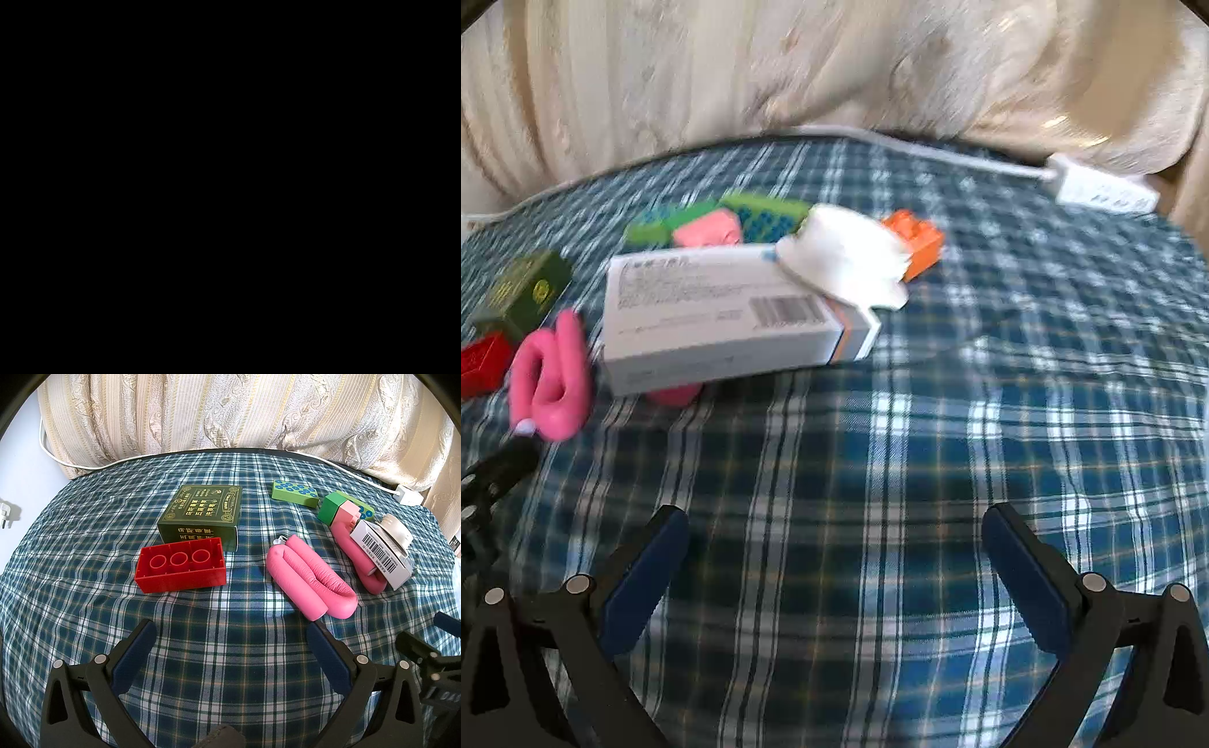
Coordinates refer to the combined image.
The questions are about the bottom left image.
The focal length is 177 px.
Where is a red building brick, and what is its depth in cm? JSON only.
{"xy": [182, 565], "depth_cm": 12.0}
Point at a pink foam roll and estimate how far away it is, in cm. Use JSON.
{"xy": [308, 578], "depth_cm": 12.5}
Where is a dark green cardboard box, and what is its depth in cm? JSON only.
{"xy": [202, 512], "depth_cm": 14.5}
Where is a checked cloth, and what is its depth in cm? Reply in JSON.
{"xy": [202, 662], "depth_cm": 10.1}
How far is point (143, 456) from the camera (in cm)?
36.8
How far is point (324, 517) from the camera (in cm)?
18.6
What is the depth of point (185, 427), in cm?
31.0
